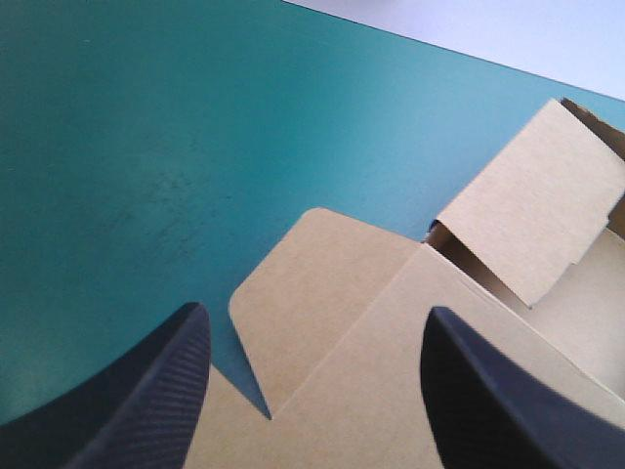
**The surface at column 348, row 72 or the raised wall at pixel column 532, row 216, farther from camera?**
The surface at column 348, row 72 is deeper.

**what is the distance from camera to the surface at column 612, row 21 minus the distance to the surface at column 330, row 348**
By about 26.8 centimeters.

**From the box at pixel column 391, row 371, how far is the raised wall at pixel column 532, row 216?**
Somewhere around 17.0 centimeters.

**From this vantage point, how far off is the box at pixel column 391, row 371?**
I'd estimate 35.6 centimeters.

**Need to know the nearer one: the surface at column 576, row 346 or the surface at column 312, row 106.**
The surface at column 576, row 346 is in front.

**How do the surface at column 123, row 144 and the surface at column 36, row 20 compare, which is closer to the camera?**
Going with the surface at column 123, row 144.

